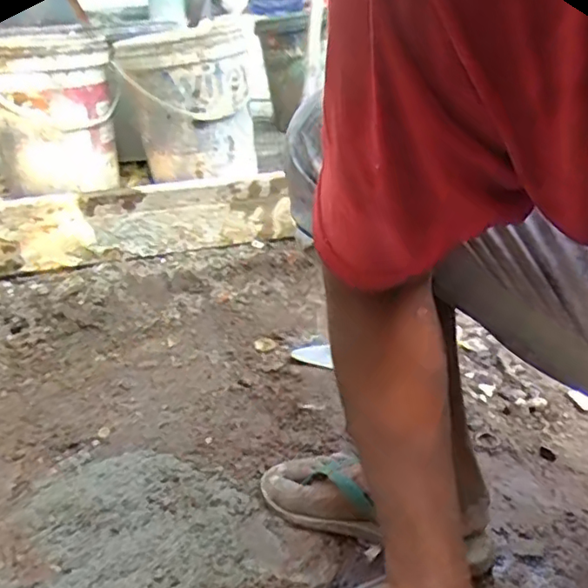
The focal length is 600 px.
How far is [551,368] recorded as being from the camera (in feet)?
1.73

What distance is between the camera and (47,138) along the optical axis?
4.548 feet

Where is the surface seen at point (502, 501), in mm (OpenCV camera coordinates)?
(261, 260, 755)

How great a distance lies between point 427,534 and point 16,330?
34.48 inches

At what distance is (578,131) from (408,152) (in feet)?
0.25

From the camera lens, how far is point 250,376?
3.295ft

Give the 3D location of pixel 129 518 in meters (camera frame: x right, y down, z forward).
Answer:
(-0.193, 0.264, 0.708)

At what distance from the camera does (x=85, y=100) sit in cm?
130.8

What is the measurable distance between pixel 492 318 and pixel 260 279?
0.66 m

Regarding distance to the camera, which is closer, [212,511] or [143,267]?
[212,511]

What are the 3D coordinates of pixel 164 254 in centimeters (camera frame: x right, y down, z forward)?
(-24.7, -7.6, 115.5)

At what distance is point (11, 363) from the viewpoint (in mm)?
1022

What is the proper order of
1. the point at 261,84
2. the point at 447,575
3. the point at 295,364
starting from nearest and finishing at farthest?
the point at 447,575
the point at 295,364
the point at 261,84

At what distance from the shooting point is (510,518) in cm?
73.0

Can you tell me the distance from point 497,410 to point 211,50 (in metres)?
0.96

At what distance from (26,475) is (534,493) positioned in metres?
0.66

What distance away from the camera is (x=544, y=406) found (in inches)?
36.38

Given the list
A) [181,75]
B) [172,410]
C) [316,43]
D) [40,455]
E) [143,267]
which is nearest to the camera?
[40,455]

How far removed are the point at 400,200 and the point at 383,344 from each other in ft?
0.47

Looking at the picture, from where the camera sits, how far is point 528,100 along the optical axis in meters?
0.25

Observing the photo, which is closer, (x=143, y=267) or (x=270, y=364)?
(x=270, y=364)

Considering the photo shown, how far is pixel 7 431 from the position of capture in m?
0.88

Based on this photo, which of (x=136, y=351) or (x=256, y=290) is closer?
(x=136, y=351)
